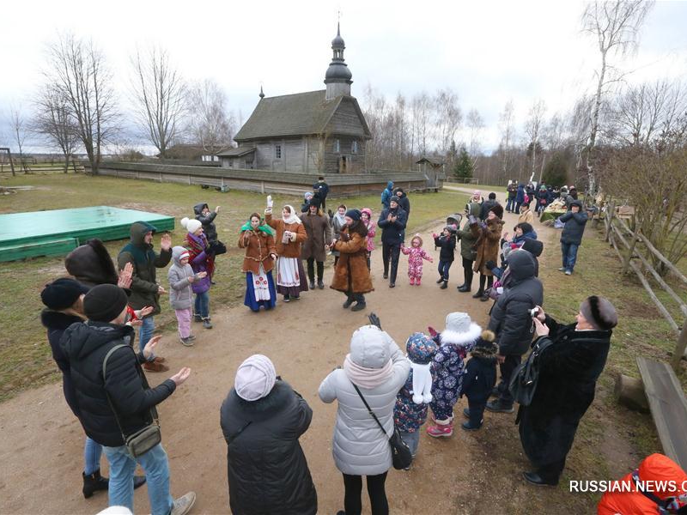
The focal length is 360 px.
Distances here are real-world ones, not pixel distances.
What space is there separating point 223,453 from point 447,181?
5154 cm

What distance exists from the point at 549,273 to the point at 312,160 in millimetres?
23627

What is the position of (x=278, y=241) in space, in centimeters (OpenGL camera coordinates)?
(-118, 29, -658)

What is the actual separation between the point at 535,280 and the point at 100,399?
3879 mm

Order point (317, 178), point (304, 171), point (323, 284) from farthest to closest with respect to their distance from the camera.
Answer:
1. point (304, 171)
2. point (317, 178)
3. point (323, 284)

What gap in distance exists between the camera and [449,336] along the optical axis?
10.2 feet

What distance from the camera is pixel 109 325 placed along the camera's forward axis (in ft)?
7.47

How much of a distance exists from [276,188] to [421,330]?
57.7ft

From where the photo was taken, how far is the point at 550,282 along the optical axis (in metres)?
8.58

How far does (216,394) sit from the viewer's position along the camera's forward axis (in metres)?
4.20

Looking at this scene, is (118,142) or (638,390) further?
(118,142)

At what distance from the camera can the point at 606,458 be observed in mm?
3411

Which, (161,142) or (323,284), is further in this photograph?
(161,142)

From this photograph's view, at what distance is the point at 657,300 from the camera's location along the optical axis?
6096 millimetres

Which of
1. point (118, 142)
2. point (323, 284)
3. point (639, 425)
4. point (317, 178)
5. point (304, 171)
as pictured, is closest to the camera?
point (639, 425)

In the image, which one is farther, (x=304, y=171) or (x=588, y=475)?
(x=304, y=171)

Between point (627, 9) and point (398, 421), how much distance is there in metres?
26.3

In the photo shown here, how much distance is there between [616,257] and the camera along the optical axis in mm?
11370

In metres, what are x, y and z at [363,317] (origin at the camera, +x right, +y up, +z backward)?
(0.35, -1.04, -6.34)

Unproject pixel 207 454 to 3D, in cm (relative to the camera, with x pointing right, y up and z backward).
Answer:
(-127, -184, -337)

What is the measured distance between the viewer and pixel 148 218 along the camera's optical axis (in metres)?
11.8

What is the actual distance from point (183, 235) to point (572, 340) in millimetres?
11686

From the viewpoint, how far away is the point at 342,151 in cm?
3115
